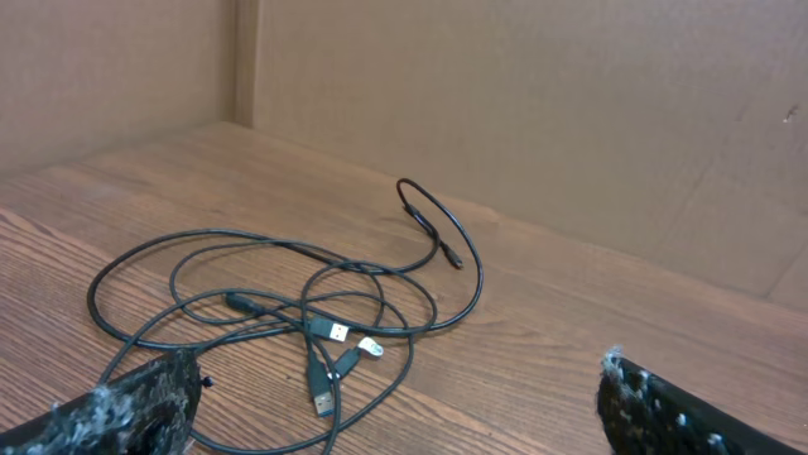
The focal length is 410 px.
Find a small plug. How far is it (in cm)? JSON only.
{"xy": [323, 327], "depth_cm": 33.2}
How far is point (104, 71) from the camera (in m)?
0.519
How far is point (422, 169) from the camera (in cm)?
64.4
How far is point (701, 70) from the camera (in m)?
0.477
